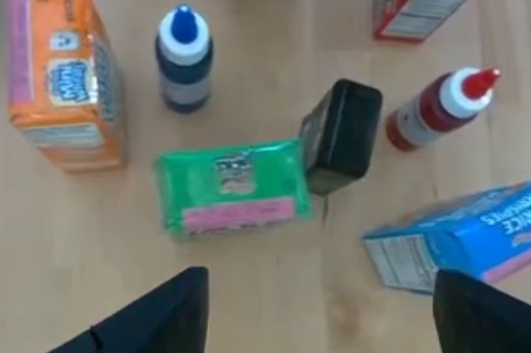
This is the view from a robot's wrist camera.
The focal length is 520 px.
If a scanner read this picture from top to bottom, which of the green packet at (230, 187) or the red-capped bottle at (455, 98) would get scanned last? the green packet
Scanning the picture left to right like English text, which would you reach first, the green packet at (230, 187) or the red-capped bottle at (455, 98)? the green packet
If this photo were flipped top-to-bottom, which side of the green packet at (230, 187) would the red-capped bottle at (455, 98) be on: left or right? right
